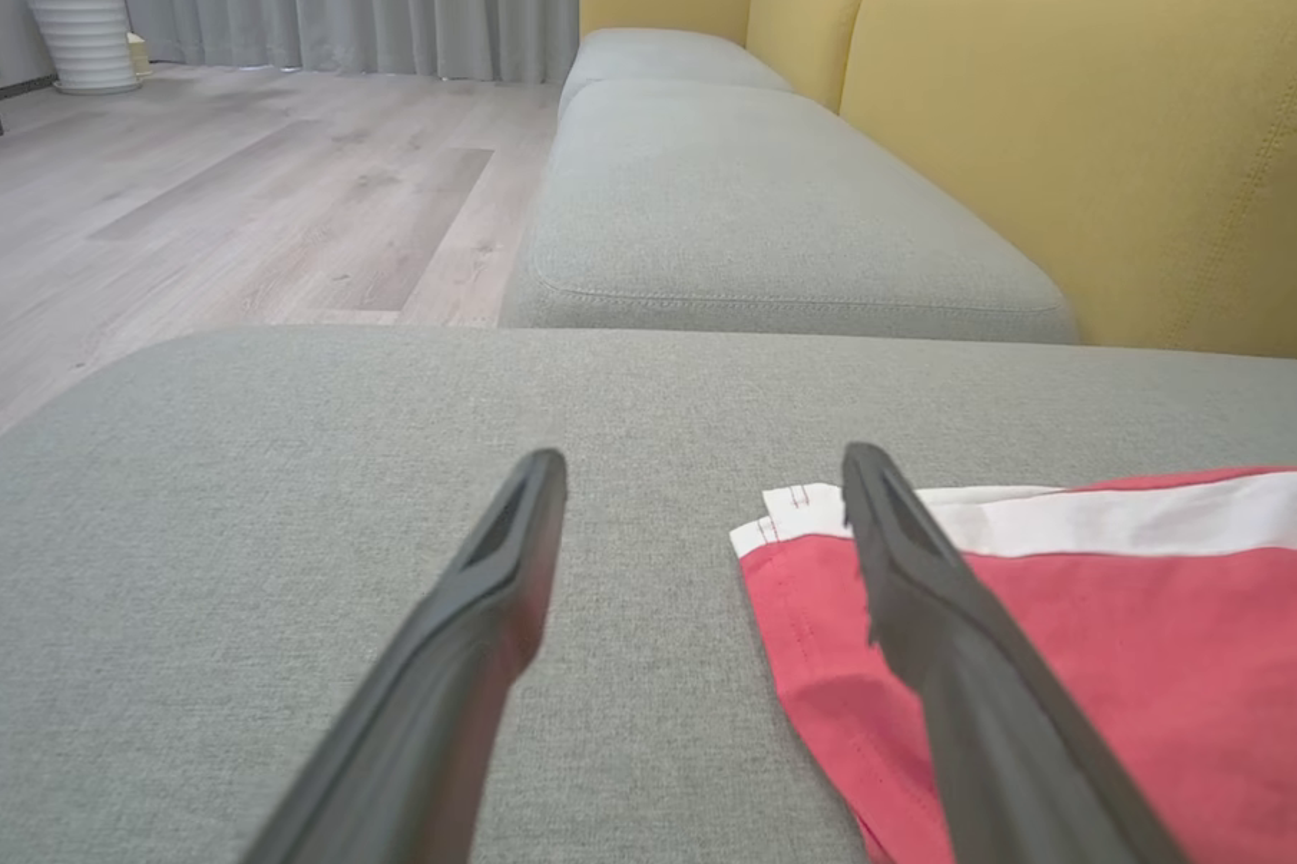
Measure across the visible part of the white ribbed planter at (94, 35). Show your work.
Actual span ≈ 27.8 cm
Edge pixels: (46, 43), (127, 30)
Apparent span = √((127 - 46)² + (43 - 30)²) = 82 px
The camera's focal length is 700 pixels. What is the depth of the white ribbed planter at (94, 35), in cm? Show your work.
Depth = focal length × actual span / apparent span = 700 × 27.8 / 82 = 237.3 cm
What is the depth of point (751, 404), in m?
0.38
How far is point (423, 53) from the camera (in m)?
3.35
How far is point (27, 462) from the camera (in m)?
0.32
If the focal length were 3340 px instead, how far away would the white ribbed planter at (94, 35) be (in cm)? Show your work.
Depth = focal length × actual span / apparent span = 3340 × 27.8 / 82 = 1132.3 cm
